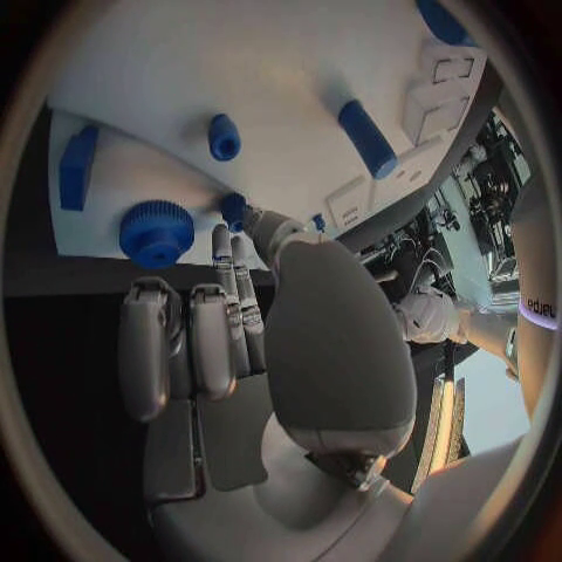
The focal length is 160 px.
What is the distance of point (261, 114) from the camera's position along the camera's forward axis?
6.0cm

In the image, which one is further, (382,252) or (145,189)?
(382,252)

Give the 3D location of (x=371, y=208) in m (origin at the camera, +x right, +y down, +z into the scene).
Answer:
(0.162, -0.099, 0.233)

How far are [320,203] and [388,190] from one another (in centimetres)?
12.2

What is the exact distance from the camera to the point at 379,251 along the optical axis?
1.366 meters

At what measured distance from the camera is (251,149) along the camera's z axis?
7.8 cm

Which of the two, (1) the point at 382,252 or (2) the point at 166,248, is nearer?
(2) the point at 166,248

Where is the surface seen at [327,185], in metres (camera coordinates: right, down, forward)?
(0.050, -0.077, 0.144)

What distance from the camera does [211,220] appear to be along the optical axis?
12.7 centimetres

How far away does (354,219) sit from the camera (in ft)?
0.788

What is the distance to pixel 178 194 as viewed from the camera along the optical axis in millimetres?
87

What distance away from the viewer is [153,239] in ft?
0.290

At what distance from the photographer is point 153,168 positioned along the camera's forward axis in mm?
61

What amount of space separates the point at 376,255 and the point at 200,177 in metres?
1.672

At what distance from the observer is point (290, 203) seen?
152 mm

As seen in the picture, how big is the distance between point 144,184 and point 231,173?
55mm

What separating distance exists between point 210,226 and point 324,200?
0.130 m

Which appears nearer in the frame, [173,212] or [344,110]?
[344,110]

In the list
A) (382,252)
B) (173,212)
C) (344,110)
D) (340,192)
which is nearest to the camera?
(344,110)

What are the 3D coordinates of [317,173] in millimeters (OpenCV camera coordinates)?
(35, -73, 121)

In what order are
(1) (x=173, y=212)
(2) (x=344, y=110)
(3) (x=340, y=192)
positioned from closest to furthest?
(2) (x=344, y=110), (1) (x=173, y=212), (3) (x=340, y=192)

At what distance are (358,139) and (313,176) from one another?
0.060 metres
